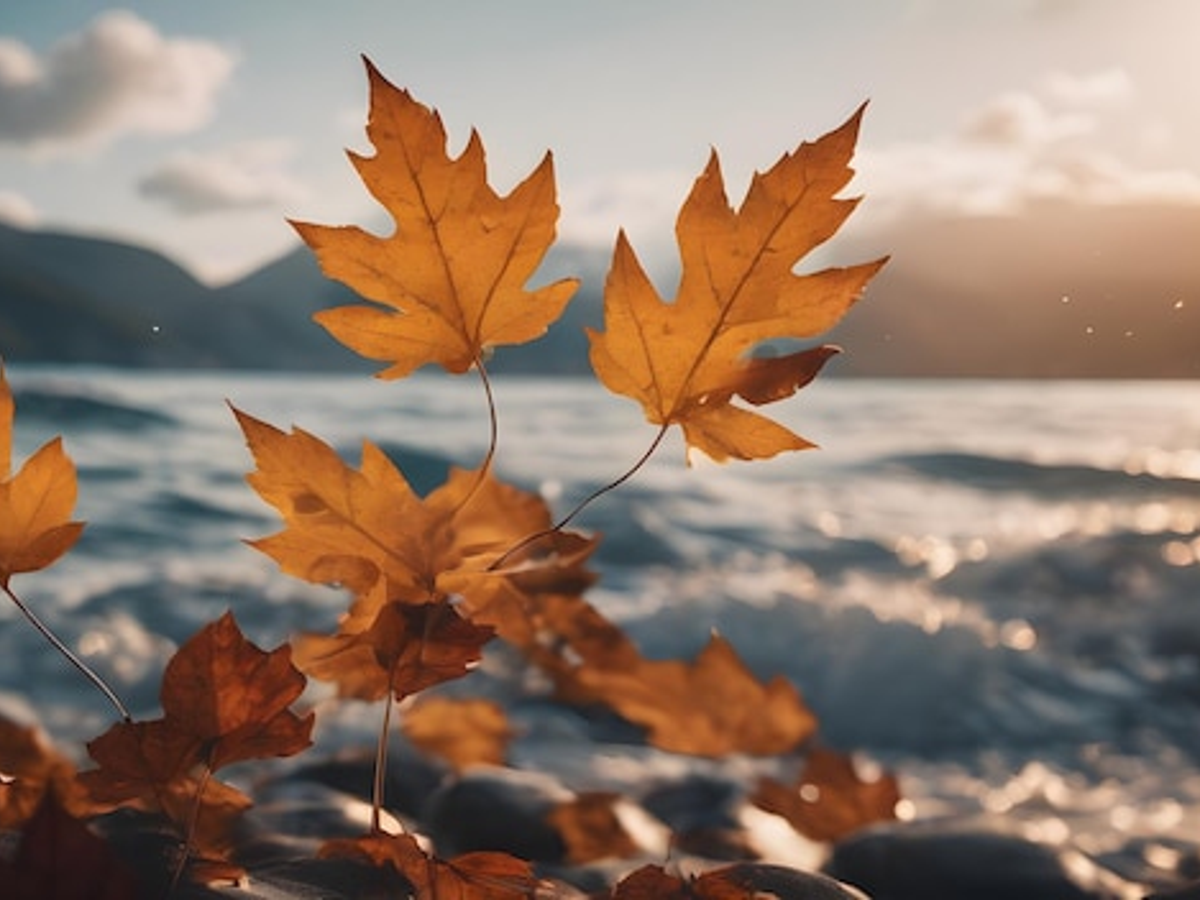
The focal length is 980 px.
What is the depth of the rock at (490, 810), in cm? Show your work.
Edges: (424, 819), (561, 836)
Physical size ≈ 19.5 cm
Size in the image = √((561 − 424)² + (836 − 819)²) = 138 px
Distance = focal length × physical size / size in the image = 980 × 19.5 / 138 = 138.5 cm
